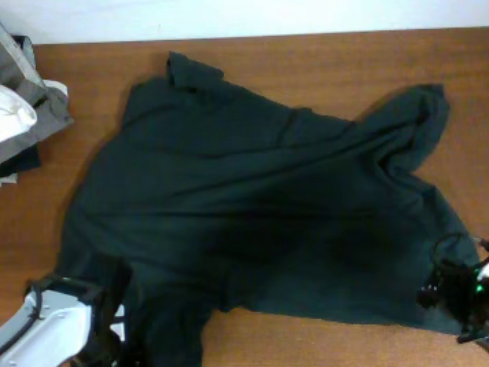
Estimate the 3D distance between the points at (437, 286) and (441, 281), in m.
0.009
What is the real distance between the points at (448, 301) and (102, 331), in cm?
39.8
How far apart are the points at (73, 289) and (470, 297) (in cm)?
44.1
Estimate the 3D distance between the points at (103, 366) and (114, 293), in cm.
8.7
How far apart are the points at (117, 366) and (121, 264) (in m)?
0.12
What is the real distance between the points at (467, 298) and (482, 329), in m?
0.04
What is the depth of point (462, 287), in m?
0.74
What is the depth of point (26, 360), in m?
0.51
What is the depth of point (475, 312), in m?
0.70
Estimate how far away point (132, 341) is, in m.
0.81
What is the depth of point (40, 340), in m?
0.55
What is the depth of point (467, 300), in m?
0.72
